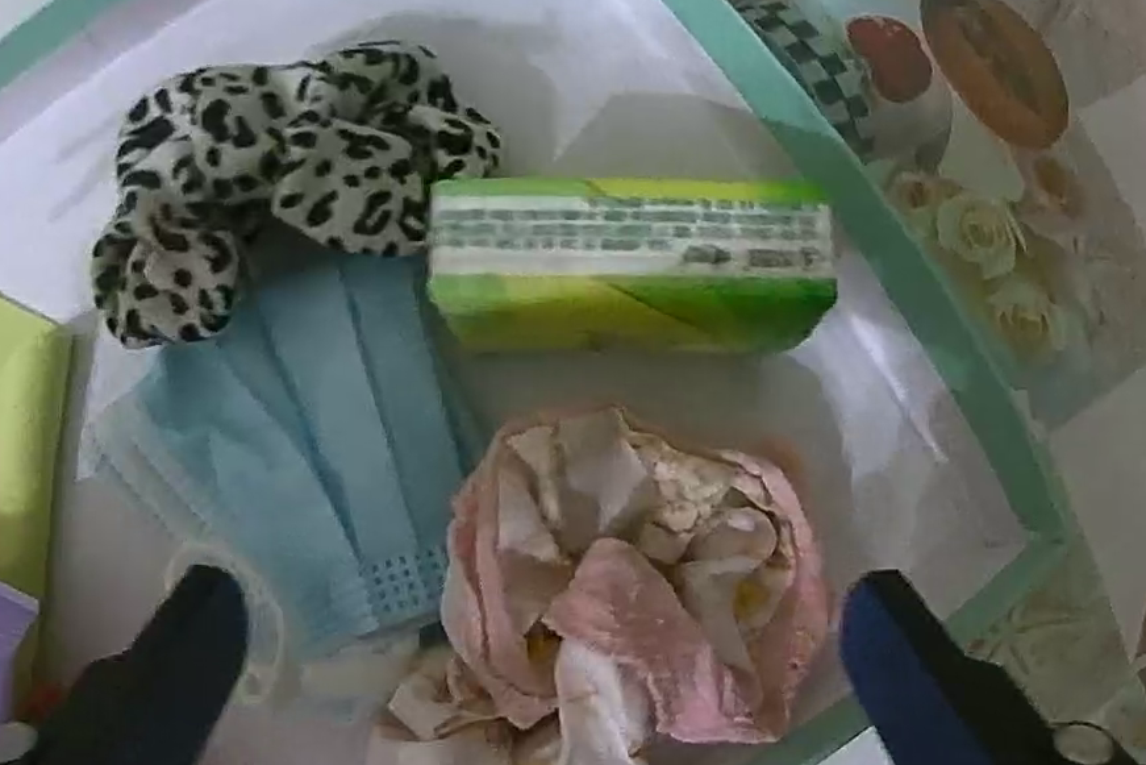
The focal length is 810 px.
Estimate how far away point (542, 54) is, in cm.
18.5
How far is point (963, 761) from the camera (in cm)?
6.7
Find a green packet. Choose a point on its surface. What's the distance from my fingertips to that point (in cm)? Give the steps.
Where the fingertips would meet: pixel (542, 569), depth ≈ 12.9 cm
Green packet: pixel (533, 266), depth ≈ 12.3 cm
Forward = object depth − fingertip depth = 12.3 − 12.9 = -0.6 cm
Right of the fingertips ≈ -0.1 cm
Down from the fingertips ≈ -4.9 cm
Distance = √(forward² + right² + down²) = √((-0.6)² + (-0.1)² + (-4.9)²) = 4.9 cm
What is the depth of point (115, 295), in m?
0.145
